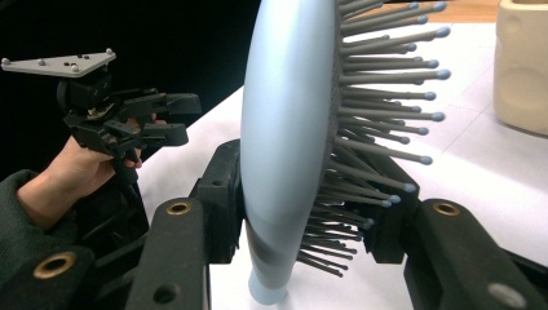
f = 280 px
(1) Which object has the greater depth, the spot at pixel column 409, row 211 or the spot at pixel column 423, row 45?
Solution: The spot at pixel column 423, row 45.
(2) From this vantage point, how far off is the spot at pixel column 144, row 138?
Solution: Approx. 28.0 cm.
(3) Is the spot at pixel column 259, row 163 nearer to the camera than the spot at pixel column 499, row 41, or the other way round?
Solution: The spot at pixel column 259, row 163.
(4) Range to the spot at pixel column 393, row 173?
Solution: Approx. 8.1 cm.
